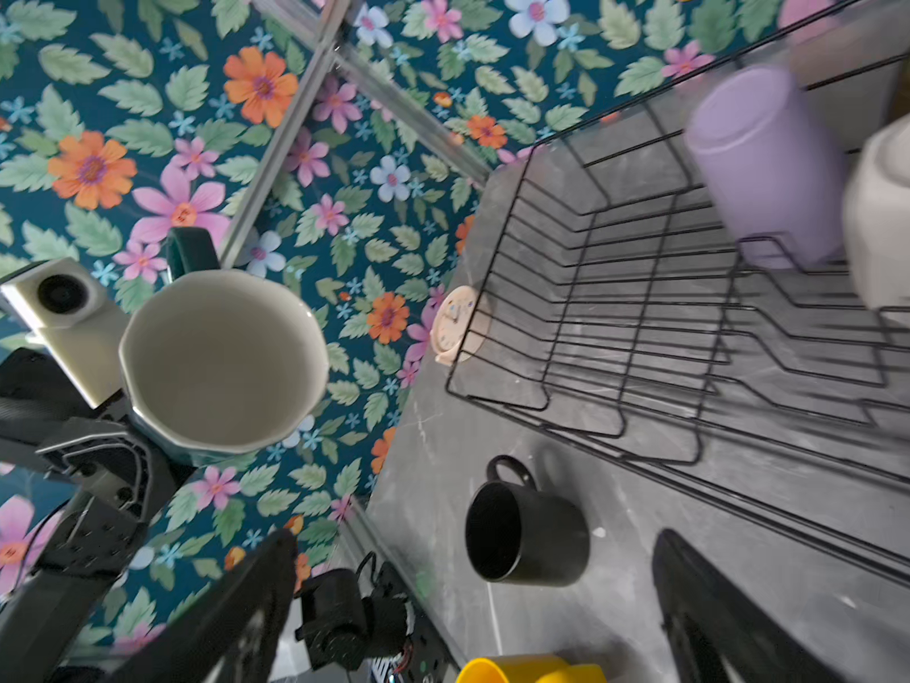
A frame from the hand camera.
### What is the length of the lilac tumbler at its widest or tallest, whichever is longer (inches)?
5.9

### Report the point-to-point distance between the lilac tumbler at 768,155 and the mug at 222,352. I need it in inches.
13.0

